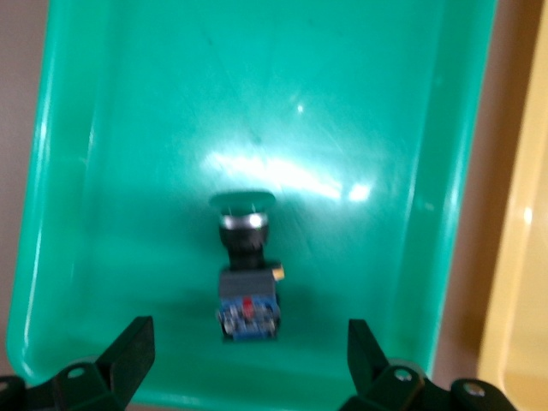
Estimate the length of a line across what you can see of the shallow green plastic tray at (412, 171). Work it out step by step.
Physical size: about 25.1 cm
Opposite edges: (30, 165), (458, 220)
Size in the image = sqrt((458 - 30)^2 + (220 - 165)^2) = 432 px
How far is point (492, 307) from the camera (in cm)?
19.4
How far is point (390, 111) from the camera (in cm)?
21.5
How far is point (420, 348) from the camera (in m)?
0.202
